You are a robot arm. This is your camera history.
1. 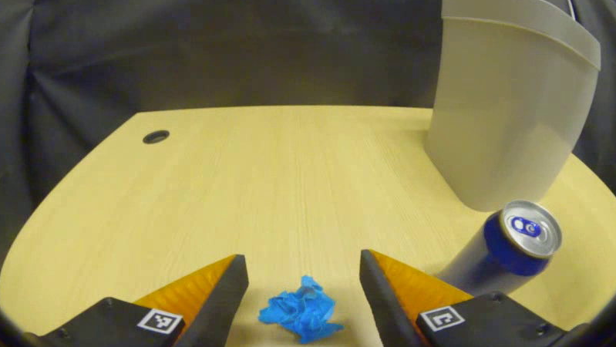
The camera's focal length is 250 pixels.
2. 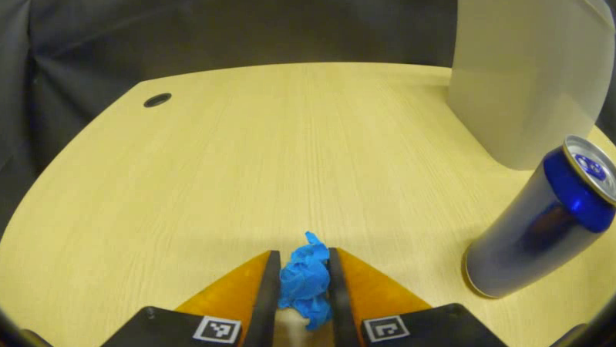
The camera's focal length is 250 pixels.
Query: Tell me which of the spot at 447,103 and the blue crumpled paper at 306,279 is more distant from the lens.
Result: The spot at 447,103
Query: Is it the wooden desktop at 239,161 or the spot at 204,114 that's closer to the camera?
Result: The wooden desktop at 239,161
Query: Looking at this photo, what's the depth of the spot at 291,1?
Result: 0.380 m
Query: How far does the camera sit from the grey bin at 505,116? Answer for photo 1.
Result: 0.203 m
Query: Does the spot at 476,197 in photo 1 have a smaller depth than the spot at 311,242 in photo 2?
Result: No
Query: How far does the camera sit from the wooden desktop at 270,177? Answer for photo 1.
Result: 0.339 m
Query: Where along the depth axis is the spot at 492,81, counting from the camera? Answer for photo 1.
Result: 0.212 m
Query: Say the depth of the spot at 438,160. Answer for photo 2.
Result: 0.247 m
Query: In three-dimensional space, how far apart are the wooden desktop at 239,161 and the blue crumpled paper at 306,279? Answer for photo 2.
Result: 0.169 m
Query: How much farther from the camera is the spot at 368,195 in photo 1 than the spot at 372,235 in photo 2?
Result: 0.128 m
